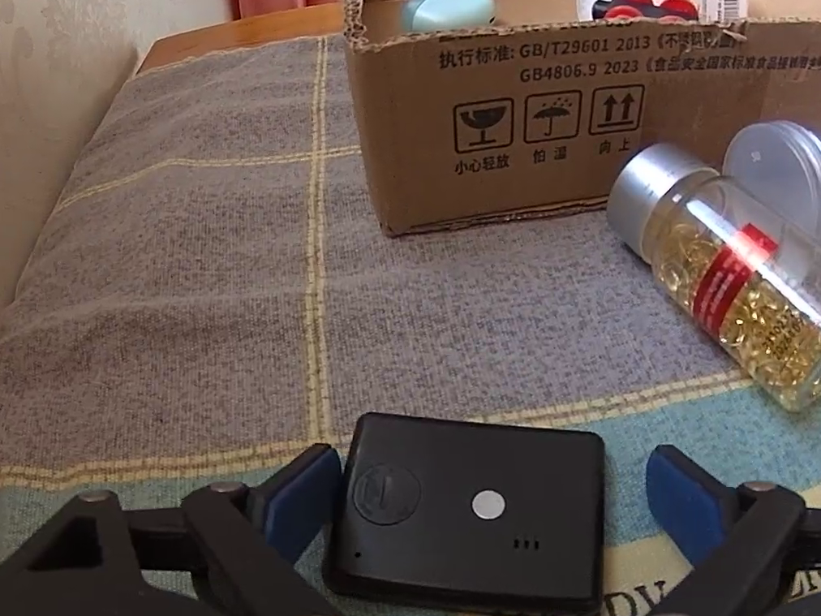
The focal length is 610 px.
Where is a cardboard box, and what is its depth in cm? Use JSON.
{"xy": [517, 116], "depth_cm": 19.4}
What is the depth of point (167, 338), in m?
0.183
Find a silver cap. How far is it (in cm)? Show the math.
Position in the image: (657, 167)
Edges: (617, 234), (681, 149)
Size in the image = sqrt((681 - 617)**2 + (234 - 149)**2) = 106 px
Physical size ~ 3.6 cm
Depth = focal length * physical size / size in the image = 610 * 3.6 / 106 = 20.7 cm
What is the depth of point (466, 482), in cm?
14.1
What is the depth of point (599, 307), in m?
0.200
